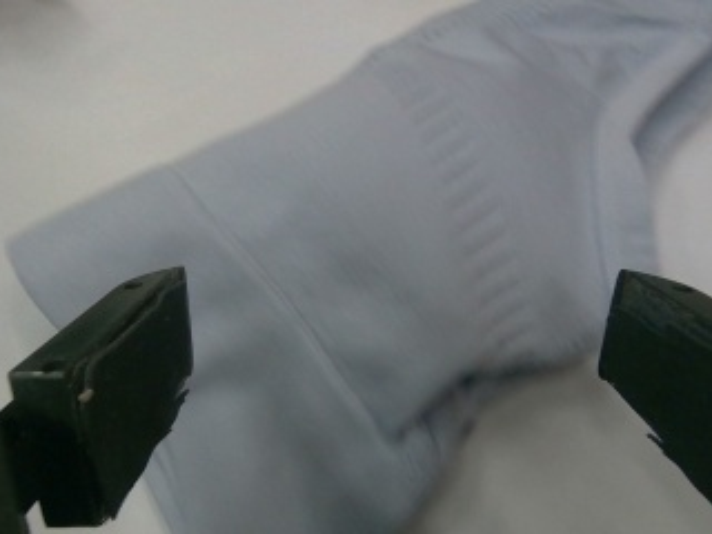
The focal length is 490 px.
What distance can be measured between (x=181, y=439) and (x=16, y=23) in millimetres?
330

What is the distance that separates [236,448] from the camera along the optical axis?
0.456 ft

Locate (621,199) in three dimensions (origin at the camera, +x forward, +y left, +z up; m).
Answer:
(0.195, -0.107, 0.027)

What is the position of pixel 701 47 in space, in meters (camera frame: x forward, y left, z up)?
(0.240, -0.171, 0.108)

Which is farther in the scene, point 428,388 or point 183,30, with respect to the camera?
point 183,30

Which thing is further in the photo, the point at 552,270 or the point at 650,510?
the point at 552,270

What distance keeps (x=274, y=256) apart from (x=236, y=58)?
16.2 cm

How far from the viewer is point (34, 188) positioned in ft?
0.731

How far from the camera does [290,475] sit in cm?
14.1

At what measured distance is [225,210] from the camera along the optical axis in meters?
0.187

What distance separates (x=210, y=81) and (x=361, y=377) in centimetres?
19.9

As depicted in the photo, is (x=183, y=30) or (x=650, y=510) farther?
(x=183, y=30)

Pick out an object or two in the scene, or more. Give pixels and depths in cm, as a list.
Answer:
- sock (410, 254): 17.3 cm

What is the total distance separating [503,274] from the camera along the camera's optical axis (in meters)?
0.173

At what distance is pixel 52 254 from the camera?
0.176 metres

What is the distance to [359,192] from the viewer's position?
18.7cm

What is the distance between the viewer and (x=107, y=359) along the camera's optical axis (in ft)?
0.212

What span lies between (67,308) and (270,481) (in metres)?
0.095
